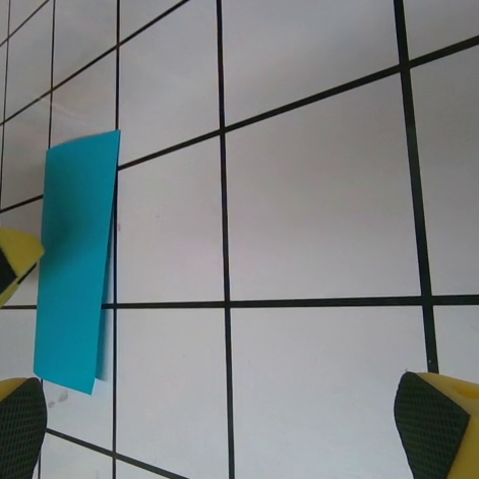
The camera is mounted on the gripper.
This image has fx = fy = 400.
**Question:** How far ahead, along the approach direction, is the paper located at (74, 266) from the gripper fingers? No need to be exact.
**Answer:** 0.21m

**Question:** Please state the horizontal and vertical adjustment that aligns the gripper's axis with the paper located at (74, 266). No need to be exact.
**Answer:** left 0.11m; down 0.08m

